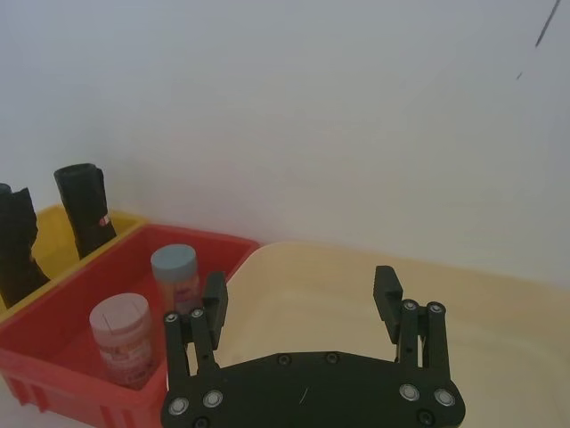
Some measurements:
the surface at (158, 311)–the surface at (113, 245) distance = 101 mm.
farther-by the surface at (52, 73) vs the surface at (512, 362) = 136 mm.
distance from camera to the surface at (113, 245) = 439 mm.
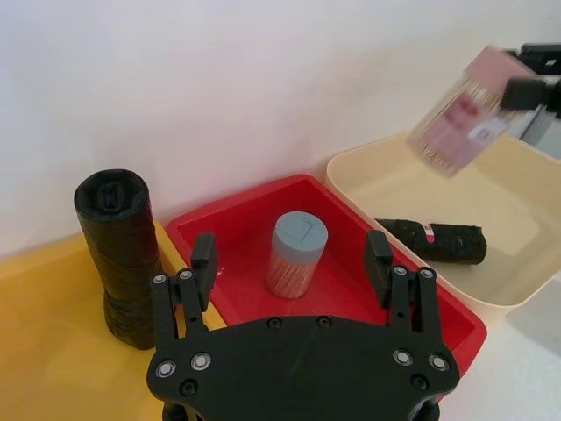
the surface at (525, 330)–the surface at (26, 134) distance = 525 mm.
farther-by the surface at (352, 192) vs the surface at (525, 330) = 103 mm.
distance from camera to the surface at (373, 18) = 346 mm.
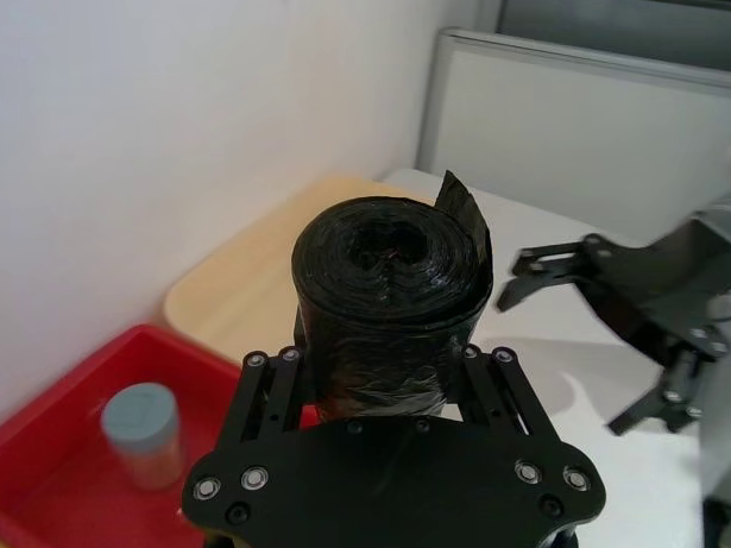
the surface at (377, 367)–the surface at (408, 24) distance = 751 mm.
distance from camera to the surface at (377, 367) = 129 mm.
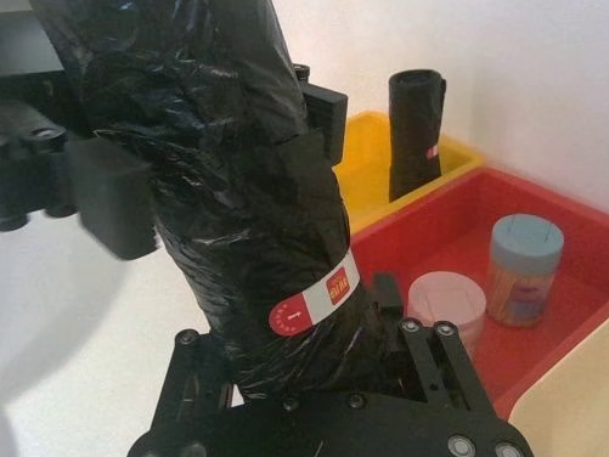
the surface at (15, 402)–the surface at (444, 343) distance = 393 mm.
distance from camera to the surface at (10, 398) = 401 mm.
